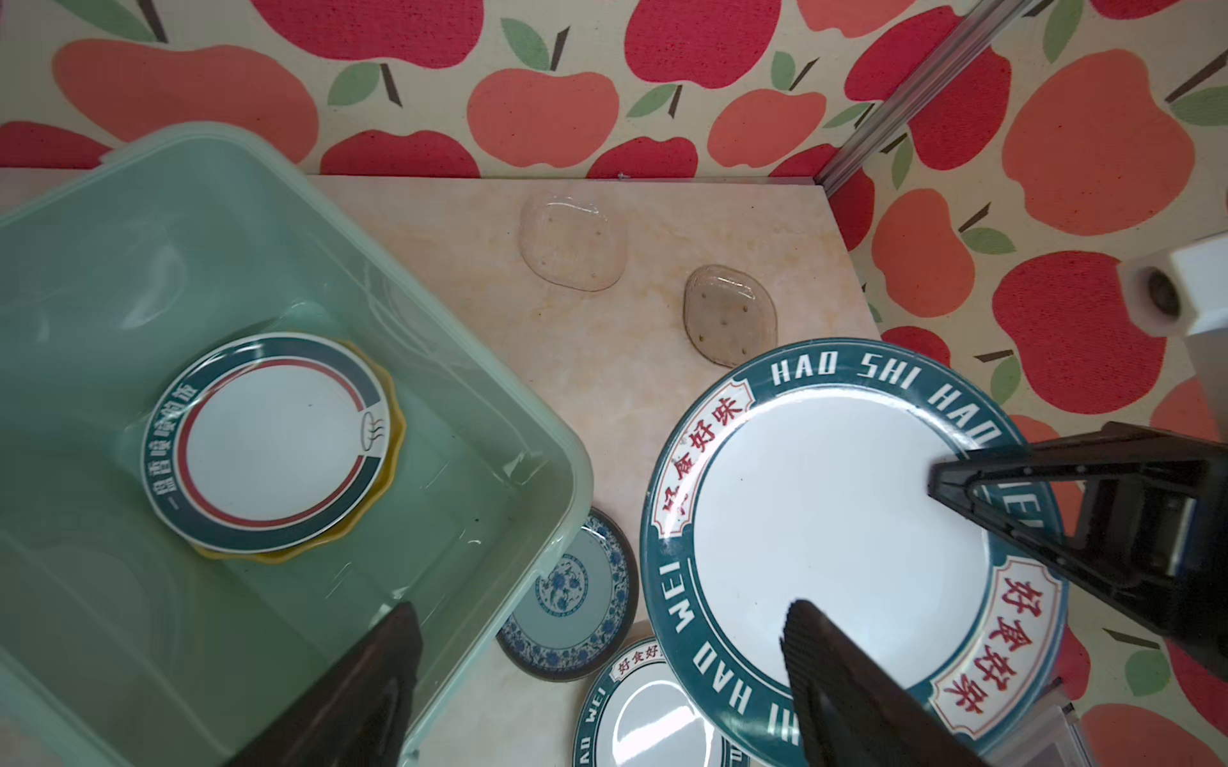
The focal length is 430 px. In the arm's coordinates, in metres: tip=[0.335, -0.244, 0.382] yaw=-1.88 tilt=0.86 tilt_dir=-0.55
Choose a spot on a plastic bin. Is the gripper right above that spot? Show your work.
Plastic bin: pixel (189, 248)
Where the gripper would land: (519, 577)
Gap right in the picture ~ -0.255 m
Gap up in the picture ~ 0.216 m
Picture right, in the arm's axes = (cos(yaw), sin(yaw)) = (cos(-1.88), sin(-1.88)) = (-0.304, -0.953)
Picture up, in the arm's axes = (-sin(yaw), cos(yaw)) = (0.953, -0.304)
Move = gap right * picture right + gap up * picture up = -0.255 * (-0.304, -0.953) + 0.216 * (0.953, -0.304) = (0.283, 0.177) m
Goal = tip + move = (0.335, -0.244) + (0.283, 0.177) = (0.618, -0.067) m
Distance to move = sqrt(0.283**2 + 0.177**2) = 0.334 m
Lined up (within 0.02 m)? 0.334 >= 0.02, so no
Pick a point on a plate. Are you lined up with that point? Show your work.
Plate: pixel (266, 435)
Where the gripper would land: (519, 577)
Gap right in the picture ~ -0.216 m
Gap up in the picture ~ 0.106 m
Picture right, in the arm's axes = (cos(yaw), sin(yaw)) = (cos(-1.88), sin(-1.88)) = (-0.304, -0.953)
Picture up, in the arm's axes = (-sin(yaw), cos(yaw)) = (0.953, -0.304)
Move = gap right * picture right + gap up * picture up = -0.216 * (-0.304, -0.953) + 0.106 * (0.953, -0.304) = (0.167, 0.174) m
Goal = tip + move = (0.335, -0.244) + (0.167, 0.174) = (0.502, -0.070) m
Distance to move = sqrt(0.167**2 + 0.174**2) = 0.241 m
Lined up (within 0.02 m)? 0.241 >= 0.02, so no
